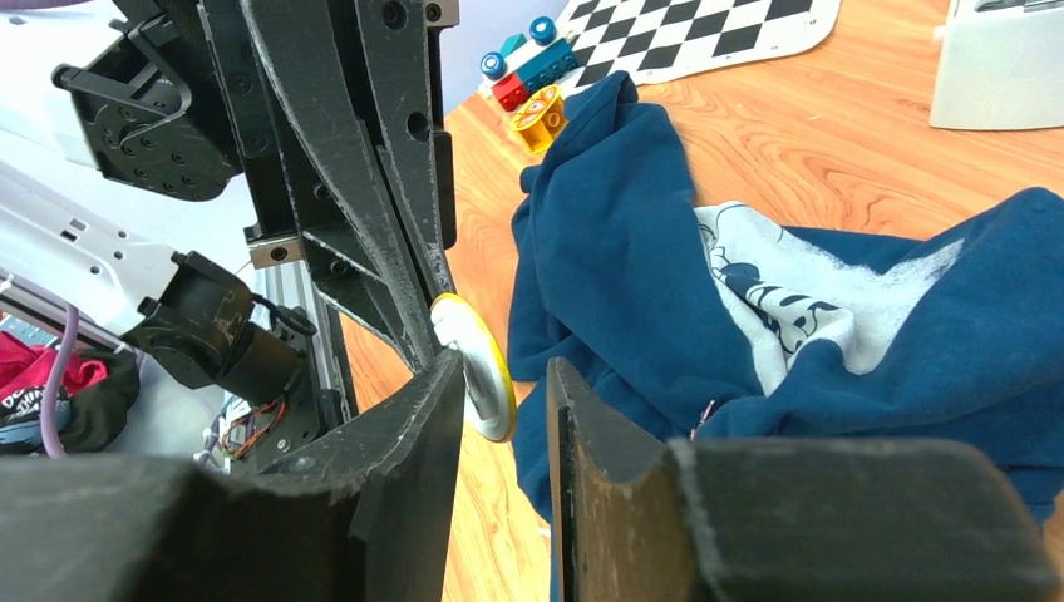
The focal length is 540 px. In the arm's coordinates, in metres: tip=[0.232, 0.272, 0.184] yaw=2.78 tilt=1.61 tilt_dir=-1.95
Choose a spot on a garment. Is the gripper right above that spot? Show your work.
Garment: pixel (826, 332)
Going straight down, the gripper lands at: (687, 544)
Error right in the picture ≈ 0.086 m
Error up in the picture ≈ 0.042 m
Picture right, in the arm's axes = (cos(yaw), sin(yaw)) = (cos(2.78), sin(2.78)) = (-0.935, 0.354)
Picture up, in the arm's axes = (-sin(yaw), cos(yaw)) = (-0.354, -0.935)
Move = error right × picture right + error up × picture up = 0.086 × (-0.935, 0.354) + 0.042 × (-0.354, -0.935) = (-0.095, -0.009) m
Target = tip + move = (0.232, 0.272) + (-0.095, -0.009) = (0.137, 0.263) m
Length of the move = √((-0.095)² + (-0.009)²) = 0.095 m
Lined up (within 0.02 m)? 0.095 ≥ 0.02, so no
